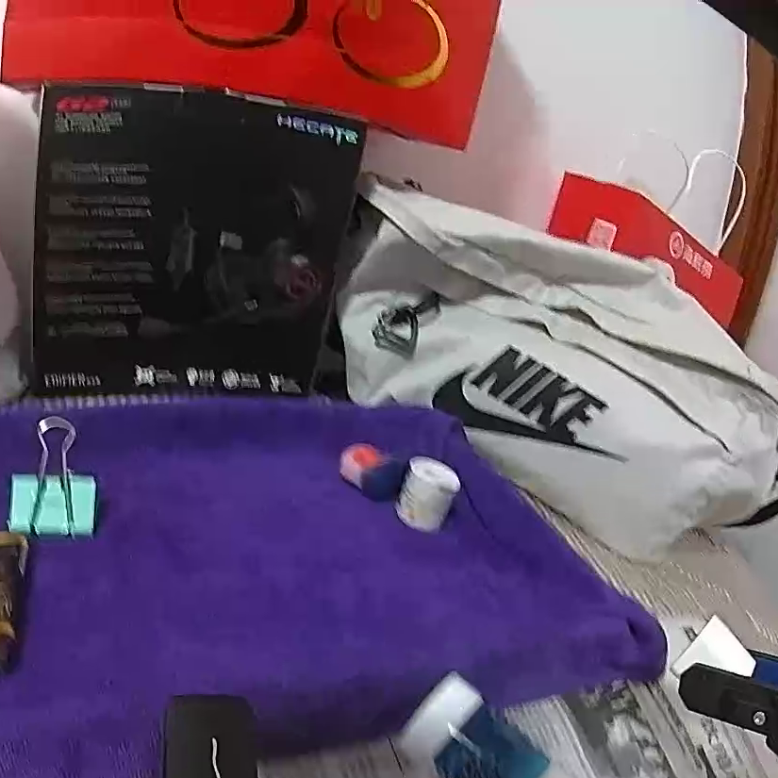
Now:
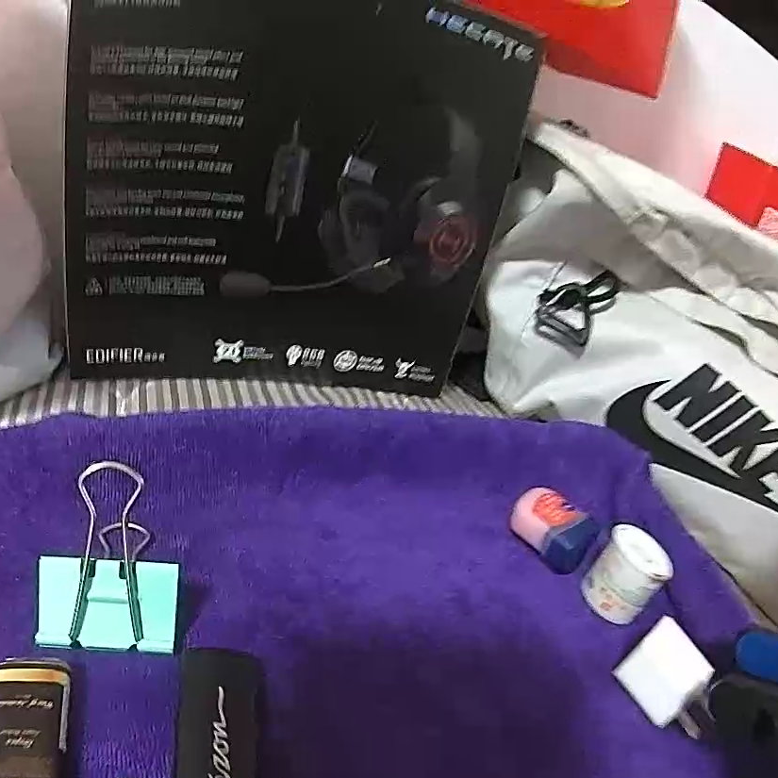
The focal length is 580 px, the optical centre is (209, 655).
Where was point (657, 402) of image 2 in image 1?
[472, 382]
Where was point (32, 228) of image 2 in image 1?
[10, 288]
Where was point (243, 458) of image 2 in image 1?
[143, 431]
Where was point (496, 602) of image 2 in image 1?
[317, 512]
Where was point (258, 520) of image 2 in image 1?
[153, 470]
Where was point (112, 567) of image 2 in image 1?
[56, 482]
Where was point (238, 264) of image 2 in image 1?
[149, 312]
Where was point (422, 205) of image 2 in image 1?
[277, 259]
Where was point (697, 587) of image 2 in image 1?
[494, 502]
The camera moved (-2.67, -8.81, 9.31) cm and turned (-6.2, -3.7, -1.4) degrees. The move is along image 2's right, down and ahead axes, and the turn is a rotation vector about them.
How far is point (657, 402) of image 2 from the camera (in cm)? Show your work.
In image 1: (472, 382)
Lens distortion: too large to triangulate
Depth by eye ≈ 21.5 cm
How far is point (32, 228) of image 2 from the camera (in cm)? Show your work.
In image 1: (10, 288)
Lens distortion: too large to triangulate
Depth by eye ≈ 19.5 cm
